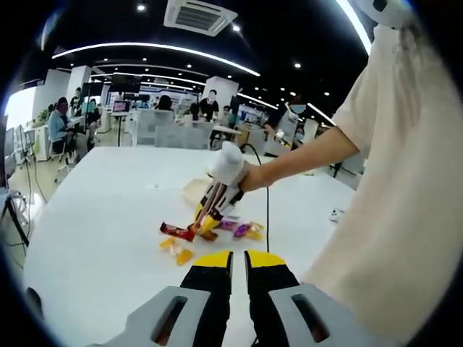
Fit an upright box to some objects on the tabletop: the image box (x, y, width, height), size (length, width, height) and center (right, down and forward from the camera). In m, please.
purple candy packet: [234, 223, 17, 15]; [0.057, 0.025, 0.020]; [0.031, 0.176, 0.439] m

